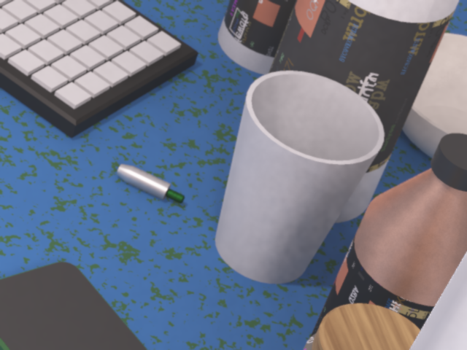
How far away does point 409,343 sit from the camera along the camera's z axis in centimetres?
95.9

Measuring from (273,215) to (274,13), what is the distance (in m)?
0.212

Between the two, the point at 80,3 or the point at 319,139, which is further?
the point at 80,3

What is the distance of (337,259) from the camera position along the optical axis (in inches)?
47.17

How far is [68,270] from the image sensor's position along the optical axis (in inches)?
43.65

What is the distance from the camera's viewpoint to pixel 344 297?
1.040 metres

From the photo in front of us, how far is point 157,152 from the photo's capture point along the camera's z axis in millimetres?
1227

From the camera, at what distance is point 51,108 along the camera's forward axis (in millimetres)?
1210

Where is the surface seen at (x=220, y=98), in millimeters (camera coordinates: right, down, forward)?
(-8, -49, 1289)

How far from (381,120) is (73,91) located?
0.626 ft

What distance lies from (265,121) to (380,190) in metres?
0.135

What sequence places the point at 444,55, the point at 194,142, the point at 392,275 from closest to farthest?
the point at 392,275 < the point at 194,142 < the point at 444,55

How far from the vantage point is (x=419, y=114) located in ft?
4.137

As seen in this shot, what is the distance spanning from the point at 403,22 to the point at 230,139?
0.175 meters

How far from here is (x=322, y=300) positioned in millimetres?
1166

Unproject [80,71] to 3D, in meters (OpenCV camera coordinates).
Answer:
(-0.095, -0.064, 1.238)

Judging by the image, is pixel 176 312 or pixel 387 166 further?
pixel 387 166
